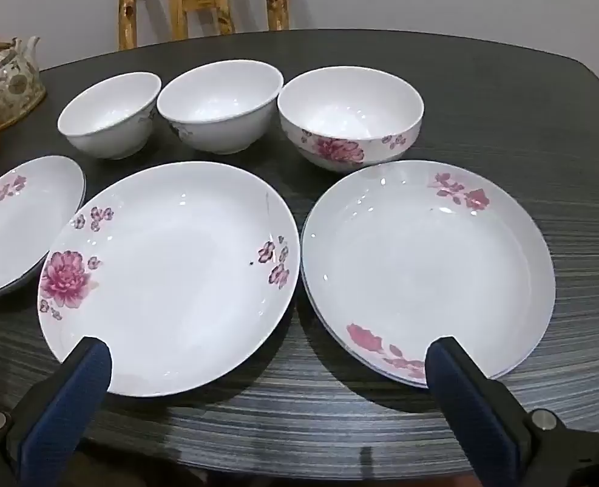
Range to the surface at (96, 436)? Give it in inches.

7.3

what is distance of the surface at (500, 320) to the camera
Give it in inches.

8.3

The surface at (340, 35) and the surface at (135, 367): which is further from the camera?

surface at (340, 35)

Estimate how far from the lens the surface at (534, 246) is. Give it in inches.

9.0

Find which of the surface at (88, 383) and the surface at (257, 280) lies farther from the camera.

surface at (257, 280)

